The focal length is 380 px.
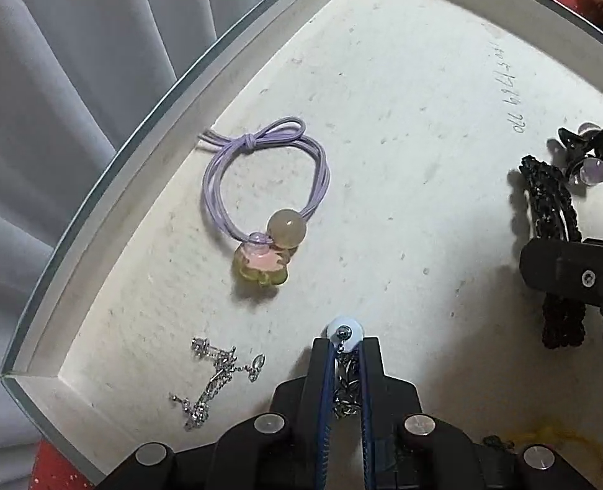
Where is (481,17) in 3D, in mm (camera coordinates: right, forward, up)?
(102, 178, 136)

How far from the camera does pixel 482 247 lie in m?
0.137

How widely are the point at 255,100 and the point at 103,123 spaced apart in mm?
234

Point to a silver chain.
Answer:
[214,380]

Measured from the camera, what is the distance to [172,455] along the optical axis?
6.9 cm

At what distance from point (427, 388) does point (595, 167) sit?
0.121 metres

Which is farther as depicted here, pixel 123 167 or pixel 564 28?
pixel 564 28

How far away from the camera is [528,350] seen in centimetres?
12.4

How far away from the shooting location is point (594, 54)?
15.3 cm

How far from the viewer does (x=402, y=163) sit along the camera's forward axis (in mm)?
148

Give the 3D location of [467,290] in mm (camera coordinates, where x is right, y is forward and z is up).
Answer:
(61, 132, -17)

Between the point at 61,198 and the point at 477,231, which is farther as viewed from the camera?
the point at 61,198

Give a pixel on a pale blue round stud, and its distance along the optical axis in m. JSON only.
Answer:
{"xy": [345, 330], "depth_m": 0.125}

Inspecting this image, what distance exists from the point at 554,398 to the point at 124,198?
0.595 ft

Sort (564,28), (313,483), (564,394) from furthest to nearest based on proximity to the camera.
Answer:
(564,28) → (564,394) → (313,483)

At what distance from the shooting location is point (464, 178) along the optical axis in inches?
5.74

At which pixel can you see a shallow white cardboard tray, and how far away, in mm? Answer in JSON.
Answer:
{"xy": [468, 89], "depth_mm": 160}

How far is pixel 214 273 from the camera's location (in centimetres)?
13.7

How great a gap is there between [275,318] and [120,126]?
30.3 centimetres

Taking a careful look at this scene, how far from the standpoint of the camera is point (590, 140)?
12.9 cm

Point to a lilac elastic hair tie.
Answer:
(263,175)
